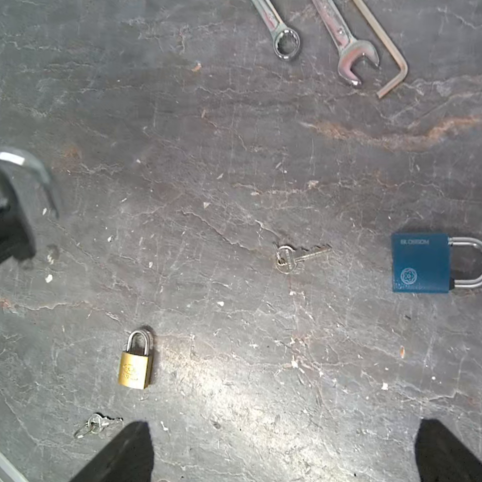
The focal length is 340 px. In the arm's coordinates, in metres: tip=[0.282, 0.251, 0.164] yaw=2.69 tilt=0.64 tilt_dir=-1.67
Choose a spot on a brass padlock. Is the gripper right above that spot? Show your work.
Brass padlock: at (134, 363)
Spot straight below the gripper: (333, 357)
Offset right in the image: about -0.158 m
Offset up in the image: about -0.008 m
Image right, in the arm's axes = (cos(yaw), sin(yaw)) = (cos(2.69), sin(2.69)) = (-0.900, 0.436)
Image up, in the arm's axes = (-sin(yaw), cos(yaw)) = (-0.436, -0.900)
Move = offset right * image right + offset up * image up = -0.158 * (-0.900, 0.436) + (-0.008) * (-0.436, -0.900) = (0.146, -0.062) m
New position = tip + move = (0.282, 0.251) + (0.146, -0.062) = (0.428, 0.189) m
Distance to move = sqrt(0.146^2 + (-0.062)^2) = 0.159 m
Lined up (within 0.02 m)? 0.159 >= 0.02, so no
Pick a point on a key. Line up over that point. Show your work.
Key: at (290, 257)
Spot straight below the gripper: (333, 357)
Offset right in the image: about -0.031 m
Offset up in the image: about 0.068 m
Image right, in the arm's axes = (cos(yaw), sin(yaw)) = (cos(2.69), sin(2.69)) = (-0.900, 0.436)
Image up, in the arm's axes = (-sin(yaw), cos(yaw)) = (-0.436, -0.900)
Move = offset right * image right + offset up * image up = -0.031 * (-0.900, 0.436) + 0.068 * (-0.436, -0.900) = (-0.002, -0.075) m
New position = tip + move = (0.282, 0.251) + (-0.002, -0.075) = (0.280, 0.176) m
Distance to move = sqrt((-0.002)^2 + (-0.075)^2) = 0.075 m
Already lined up (within 0.02 m)? 0.075 >= 0.02, so no
